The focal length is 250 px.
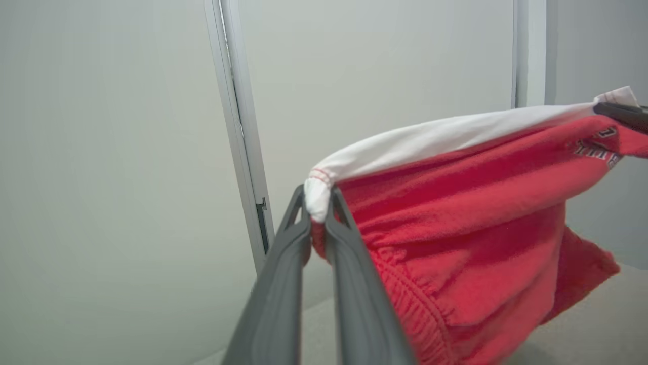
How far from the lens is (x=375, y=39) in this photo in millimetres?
681

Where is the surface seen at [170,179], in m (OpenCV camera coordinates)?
(-0.334, 0.007, 0.532)

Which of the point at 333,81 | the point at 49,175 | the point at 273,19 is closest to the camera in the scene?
the point at 49,175

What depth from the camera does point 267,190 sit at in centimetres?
63.2

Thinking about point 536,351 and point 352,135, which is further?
point 352,135

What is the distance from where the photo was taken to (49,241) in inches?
18.02

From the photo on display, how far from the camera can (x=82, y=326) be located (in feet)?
1.646

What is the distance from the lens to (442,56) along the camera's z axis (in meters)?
0.787

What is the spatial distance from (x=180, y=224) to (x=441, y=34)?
91.5cm

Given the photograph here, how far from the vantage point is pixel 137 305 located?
542 mm

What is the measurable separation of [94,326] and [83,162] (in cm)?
35.7

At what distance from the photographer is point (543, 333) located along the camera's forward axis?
317 millimetres

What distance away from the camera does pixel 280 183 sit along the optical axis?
641 mm

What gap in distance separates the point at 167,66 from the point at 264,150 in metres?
0.263

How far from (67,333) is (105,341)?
0.077 m

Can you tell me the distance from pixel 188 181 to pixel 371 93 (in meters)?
0.525

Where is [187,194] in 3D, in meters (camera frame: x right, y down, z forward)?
(-0.306, 0.040, 0.551)

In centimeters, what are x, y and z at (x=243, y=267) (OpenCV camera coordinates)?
(-20.7, 23.4, 63.4)

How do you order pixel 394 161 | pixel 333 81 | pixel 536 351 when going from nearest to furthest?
pixel 394 161, pixel 536 351, pixel 333 81

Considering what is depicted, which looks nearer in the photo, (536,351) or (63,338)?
(536,351)

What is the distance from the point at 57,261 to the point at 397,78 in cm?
91.7

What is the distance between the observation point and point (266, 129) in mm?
604

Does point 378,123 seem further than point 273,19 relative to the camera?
Yes
